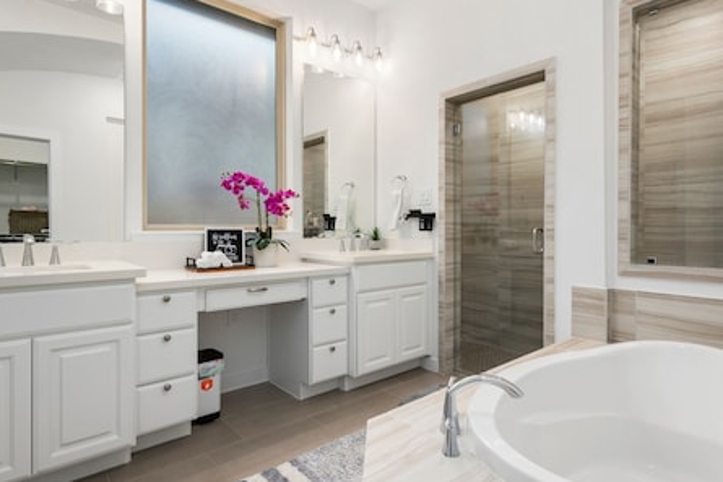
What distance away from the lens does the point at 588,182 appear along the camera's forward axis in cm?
222

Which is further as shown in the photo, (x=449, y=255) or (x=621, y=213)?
(x=449, y=255)

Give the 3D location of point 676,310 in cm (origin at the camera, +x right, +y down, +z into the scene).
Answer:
(151, 33, 198)

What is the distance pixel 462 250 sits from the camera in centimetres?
308

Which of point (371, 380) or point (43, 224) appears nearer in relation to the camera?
point (43, 224)

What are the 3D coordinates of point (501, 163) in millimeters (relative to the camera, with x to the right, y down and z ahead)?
(984, -552, 2894)

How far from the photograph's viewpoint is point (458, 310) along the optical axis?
3.08 meters

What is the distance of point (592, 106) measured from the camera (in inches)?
86.8

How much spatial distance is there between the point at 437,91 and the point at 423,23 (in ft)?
1.90

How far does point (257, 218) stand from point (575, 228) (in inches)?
79.0

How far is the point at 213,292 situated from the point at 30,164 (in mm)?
1137

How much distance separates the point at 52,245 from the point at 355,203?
2022 mm

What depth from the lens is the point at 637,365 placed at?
176 centimetres

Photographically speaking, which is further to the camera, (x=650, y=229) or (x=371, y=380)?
(x=371, y=380)

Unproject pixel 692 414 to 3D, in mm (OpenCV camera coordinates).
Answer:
(1296, 679, 1622)

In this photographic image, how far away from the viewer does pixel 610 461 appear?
1.61m

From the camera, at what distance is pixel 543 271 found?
259 cm

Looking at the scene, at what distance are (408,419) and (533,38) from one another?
231 centimetres

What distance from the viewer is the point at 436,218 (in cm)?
305

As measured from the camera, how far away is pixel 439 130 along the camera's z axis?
3005 mm

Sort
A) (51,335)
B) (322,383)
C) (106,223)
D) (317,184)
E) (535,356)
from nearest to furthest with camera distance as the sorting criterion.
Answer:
(51,335) → (535,356) → (106,223) → (322,383) → (317,184)

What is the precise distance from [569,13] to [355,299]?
2075 millimetres

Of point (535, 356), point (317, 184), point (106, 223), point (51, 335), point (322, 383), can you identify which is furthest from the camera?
point (317, 184)
